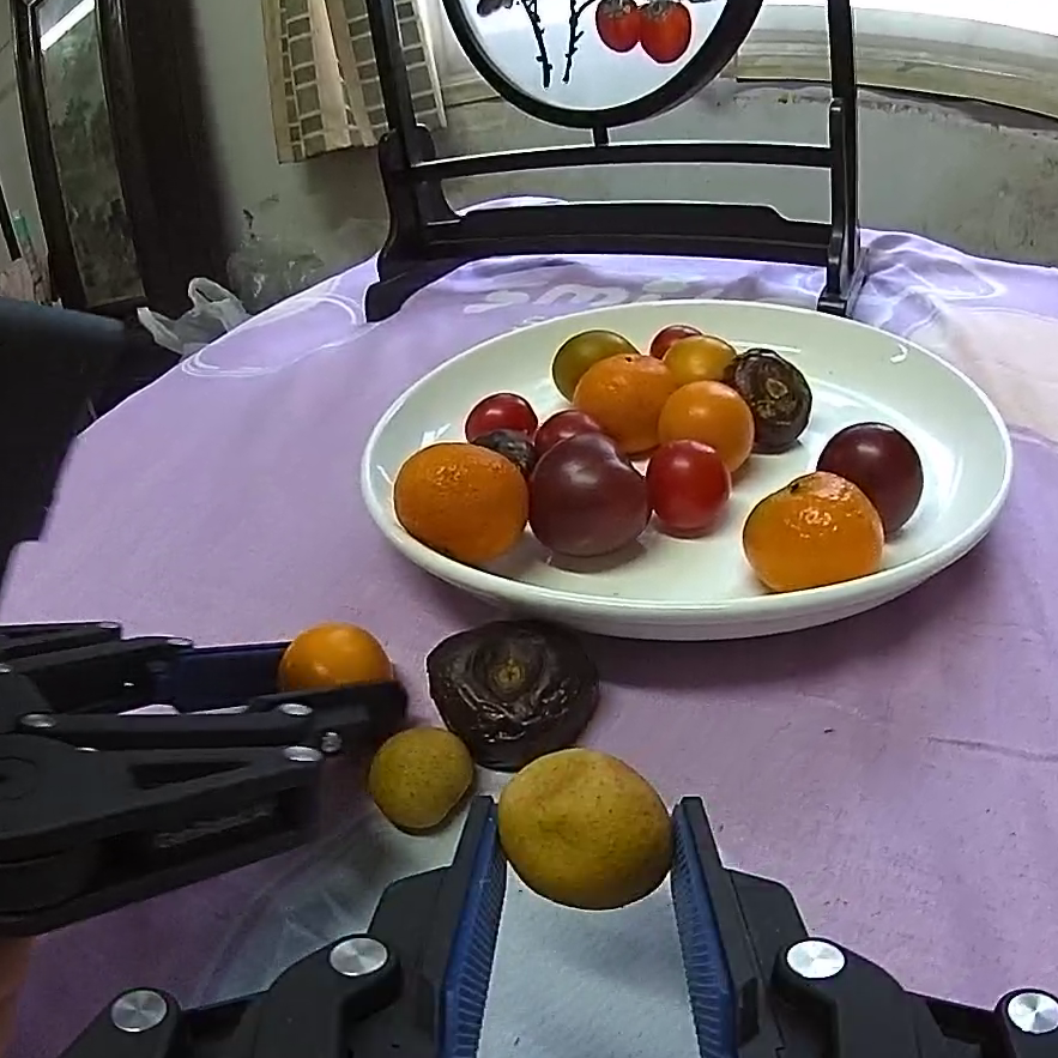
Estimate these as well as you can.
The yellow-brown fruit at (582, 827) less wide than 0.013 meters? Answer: No
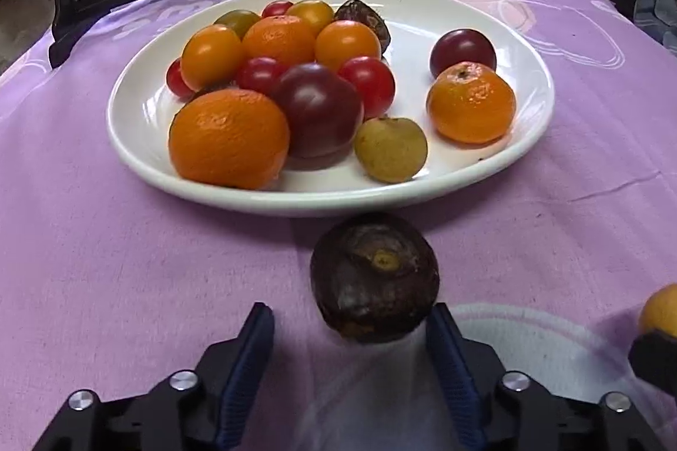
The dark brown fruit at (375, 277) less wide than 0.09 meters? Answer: Yes
